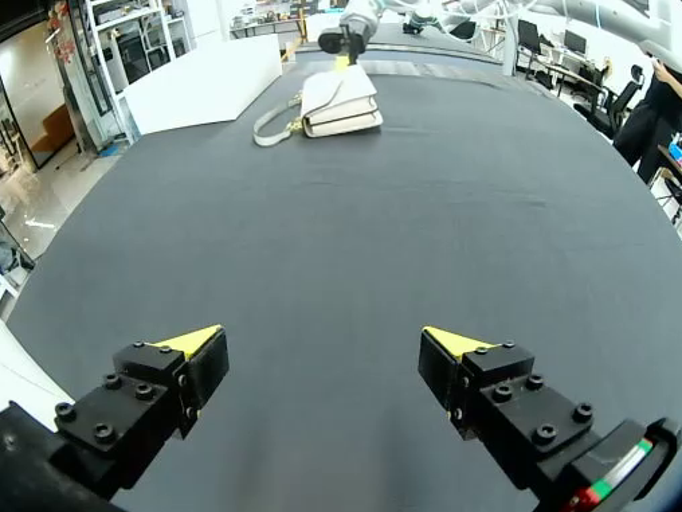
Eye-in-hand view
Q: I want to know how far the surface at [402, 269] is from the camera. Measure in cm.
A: approximately 28.7 centimetres
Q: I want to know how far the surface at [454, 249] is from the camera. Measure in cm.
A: approximately 29.9 centimetres
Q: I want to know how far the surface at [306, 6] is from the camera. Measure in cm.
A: approximately 368.4 centimetres
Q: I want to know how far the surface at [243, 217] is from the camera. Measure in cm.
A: approximately 34.5 centimetres
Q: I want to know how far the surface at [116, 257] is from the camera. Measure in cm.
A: approximately 30.8 centimetres
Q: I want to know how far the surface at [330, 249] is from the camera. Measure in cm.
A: approximately 30.7 centimetres
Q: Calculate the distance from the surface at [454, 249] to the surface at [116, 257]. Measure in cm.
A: approximately 44.0 centimetres
